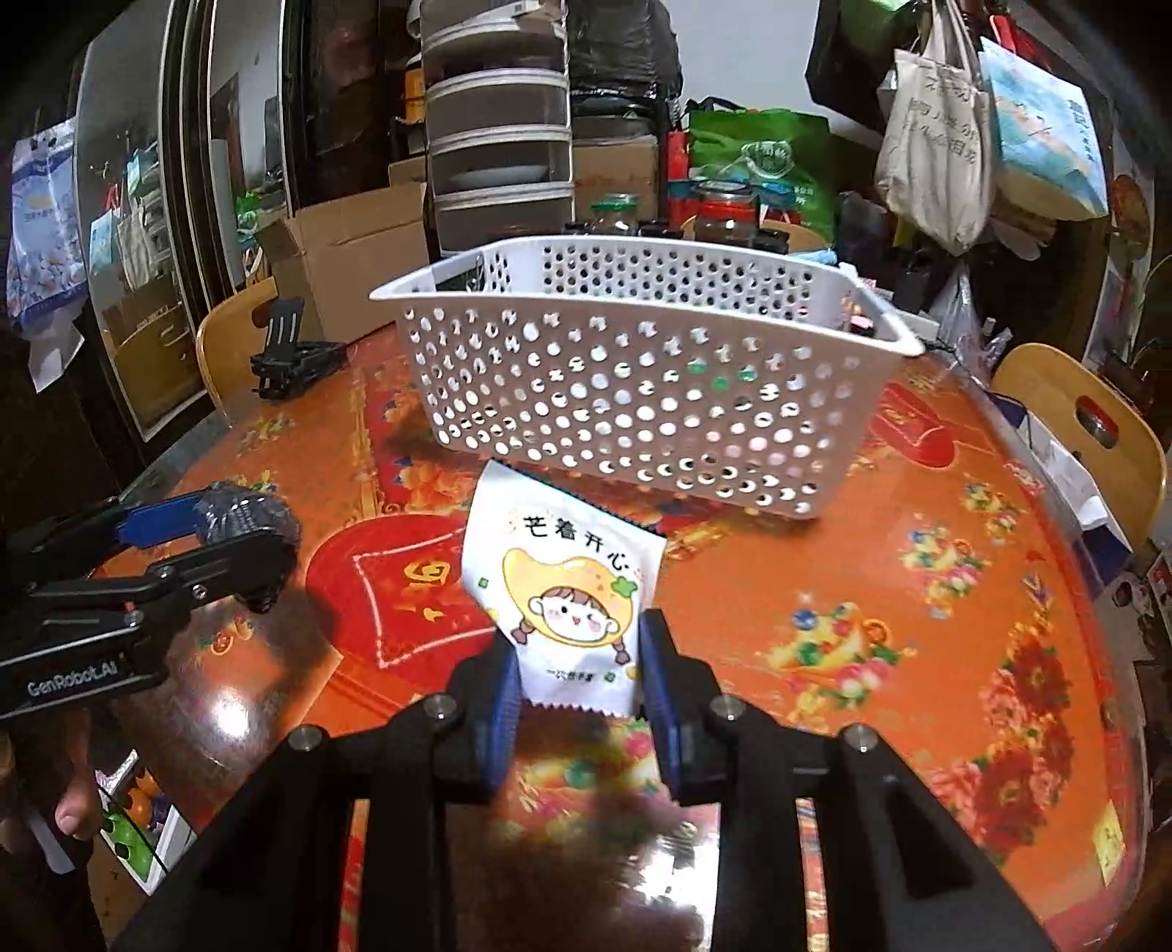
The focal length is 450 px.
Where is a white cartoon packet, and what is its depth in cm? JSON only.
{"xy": [563, 573], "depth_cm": 11.9}
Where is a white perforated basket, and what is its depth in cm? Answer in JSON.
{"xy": [644, 362], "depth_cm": 19.9}
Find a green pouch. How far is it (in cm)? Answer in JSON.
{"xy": [775, 150], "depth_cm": 75.1}
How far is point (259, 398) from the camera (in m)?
0.429
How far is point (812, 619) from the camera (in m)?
0.200
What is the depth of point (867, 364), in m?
0.160
